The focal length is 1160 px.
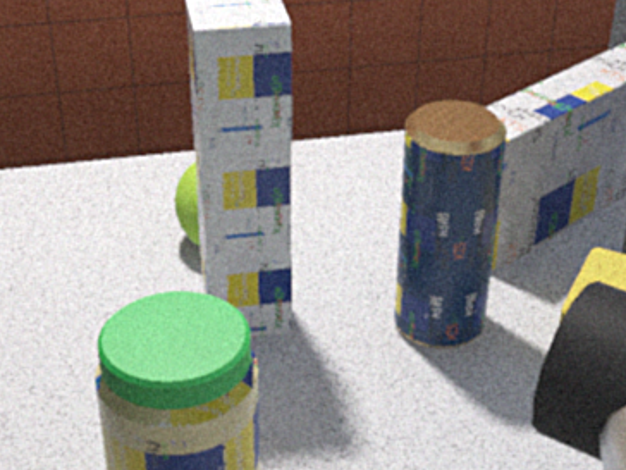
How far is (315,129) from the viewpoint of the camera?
38.59 inches

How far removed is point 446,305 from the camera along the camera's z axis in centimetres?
63.4

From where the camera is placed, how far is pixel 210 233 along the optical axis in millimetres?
618

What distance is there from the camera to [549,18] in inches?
38.10

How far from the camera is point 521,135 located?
67.0 cm

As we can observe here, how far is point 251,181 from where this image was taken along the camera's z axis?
1.983ft

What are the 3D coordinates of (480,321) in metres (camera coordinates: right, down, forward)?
(0.095, 0.049, 0.653)

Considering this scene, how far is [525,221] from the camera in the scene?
715mm

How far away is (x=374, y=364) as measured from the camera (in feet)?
2.116

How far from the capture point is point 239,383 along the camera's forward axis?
0.474 m
